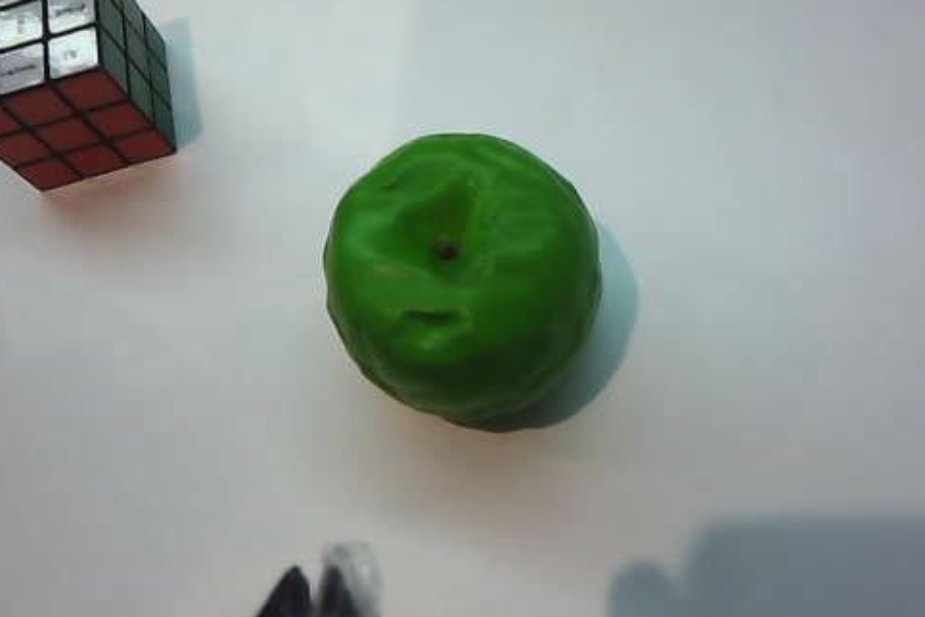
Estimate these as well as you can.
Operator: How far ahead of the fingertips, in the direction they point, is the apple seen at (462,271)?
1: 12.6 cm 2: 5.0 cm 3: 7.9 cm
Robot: 1
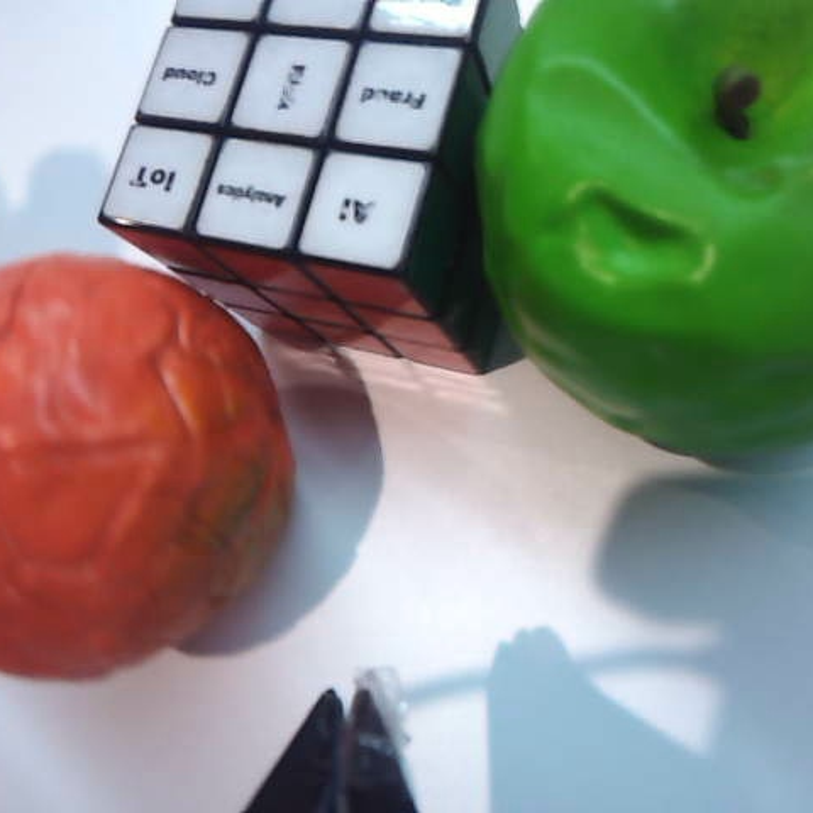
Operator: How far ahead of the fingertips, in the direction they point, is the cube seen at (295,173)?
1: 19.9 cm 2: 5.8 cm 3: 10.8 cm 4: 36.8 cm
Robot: 2
